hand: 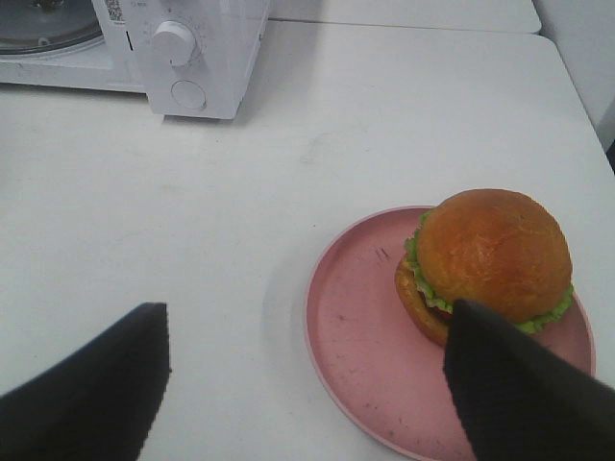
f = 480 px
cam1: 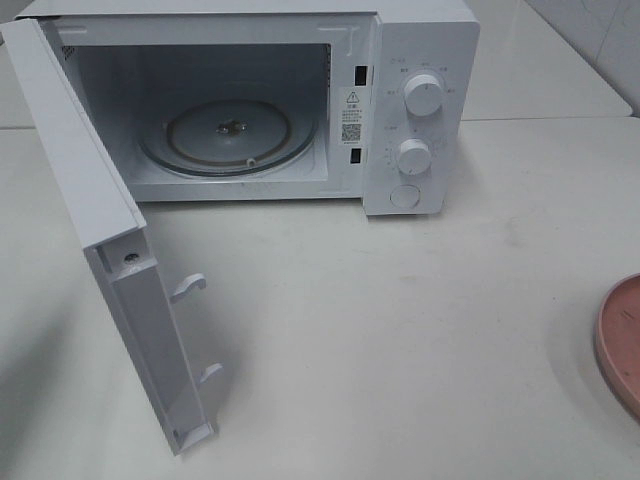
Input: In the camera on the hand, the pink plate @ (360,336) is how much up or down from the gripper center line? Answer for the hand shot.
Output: Moving 0.151 m down aligns it.
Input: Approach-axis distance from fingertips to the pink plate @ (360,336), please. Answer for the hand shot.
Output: About 0.211 m, forward only.
